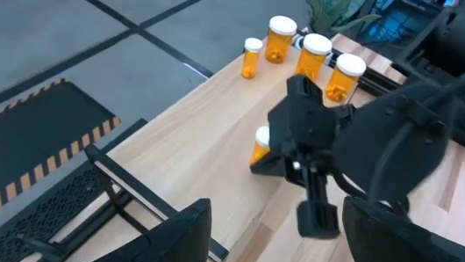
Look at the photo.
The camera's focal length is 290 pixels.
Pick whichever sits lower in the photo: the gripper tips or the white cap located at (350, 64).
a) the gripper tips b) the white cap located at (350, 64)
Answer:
a
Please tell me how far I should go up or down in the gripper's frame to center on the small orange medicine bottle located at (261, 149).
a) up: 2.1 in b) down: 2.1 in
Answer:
b
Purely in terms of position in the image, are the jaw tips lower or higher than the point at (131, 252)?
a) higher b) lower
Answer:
a
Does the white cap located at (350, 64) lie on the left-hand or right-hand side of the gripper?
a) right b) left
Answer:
a
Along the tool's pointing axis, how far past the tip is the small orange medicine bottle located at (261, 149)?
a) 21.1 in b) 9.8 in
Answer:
b
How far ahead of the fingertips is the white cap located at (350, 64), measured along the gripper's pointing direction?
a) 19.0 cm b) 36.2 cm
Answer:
b
